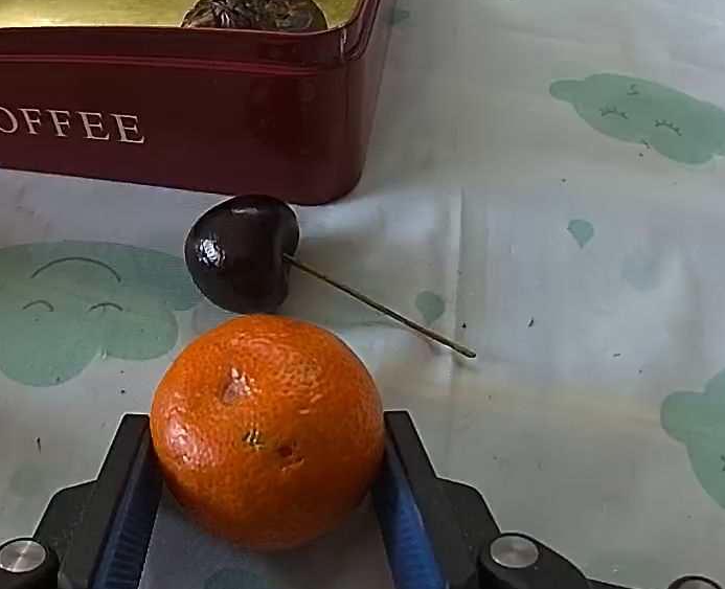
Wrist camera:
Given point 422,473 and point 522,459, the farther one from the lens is point 522,459.
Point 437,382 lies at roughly 14.1 centimeters from the camera.
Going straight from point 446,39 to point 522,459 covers 16.1 centimeters.
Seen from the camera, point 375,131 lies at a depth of 19.1 centimeters.
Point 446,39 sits 22.7 centimeters from the camera.
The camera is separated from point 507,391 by 14.1 centimeters.
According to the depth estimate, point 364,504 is 12.3 centimeters from the camera.
